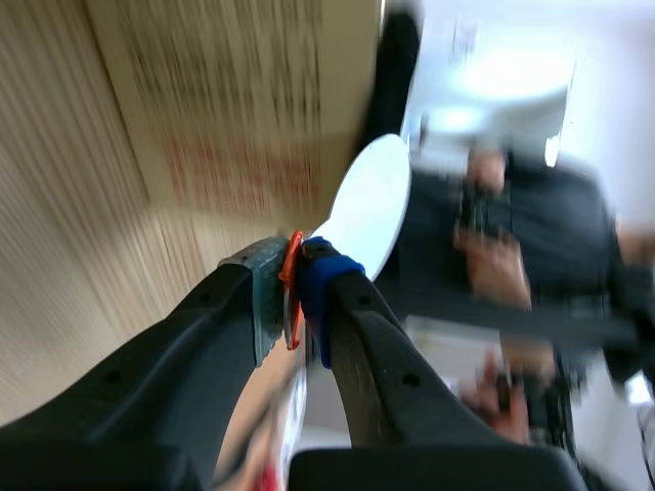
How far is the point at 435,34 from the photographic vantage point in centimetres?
260.4

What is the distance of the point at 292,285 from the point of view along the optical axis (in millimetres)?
113

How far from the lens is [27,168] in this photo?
12.9 centimetres

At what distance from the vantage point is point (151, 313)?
221 mm

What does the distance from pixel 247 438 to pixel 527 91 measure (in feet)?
9.602

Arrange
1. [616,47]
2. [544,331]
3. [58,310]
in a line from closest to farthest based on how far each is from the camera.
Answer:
1. [58,310]
2. [544,331]
3. [616,47]

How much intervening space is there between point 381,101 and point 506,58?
294.9 cm

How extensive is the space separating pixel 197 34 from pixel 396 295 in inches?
29.45

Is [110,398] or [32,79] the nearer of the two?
[110,398]

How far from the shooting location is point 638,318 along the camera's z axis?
78.7cm

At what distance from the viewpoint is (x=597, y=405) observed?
8.335ft

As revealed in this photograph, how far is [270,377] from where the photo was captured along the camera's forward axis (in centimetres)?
53.7

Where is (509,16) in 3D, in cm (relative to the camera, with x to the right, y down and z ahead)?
(110.0, -141.9, 247.5)

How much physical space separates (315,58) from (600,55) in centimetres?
305.6

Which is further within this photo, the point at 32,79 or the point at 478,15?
the point at 478,15

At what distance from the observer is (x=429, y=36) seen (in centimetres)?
261.8

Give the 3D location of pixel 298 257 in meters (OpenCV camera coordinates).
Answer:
(-0.010, 0.004, 0.114)

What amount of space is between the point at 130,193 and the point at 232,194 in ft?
0.160

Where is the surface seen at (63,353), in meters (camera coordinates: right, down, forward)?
(-0.109, 0.044, 0.160)

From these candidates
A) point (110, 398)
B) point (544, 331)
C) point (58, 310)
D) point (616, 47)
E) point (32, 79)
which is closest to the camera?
point (110, 398)

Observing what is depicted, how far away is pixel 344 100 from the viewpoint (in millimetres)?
139

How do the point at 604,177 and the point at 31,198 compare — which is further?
the point at 604,177

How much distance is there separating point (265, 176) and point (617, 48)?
309.1 cm
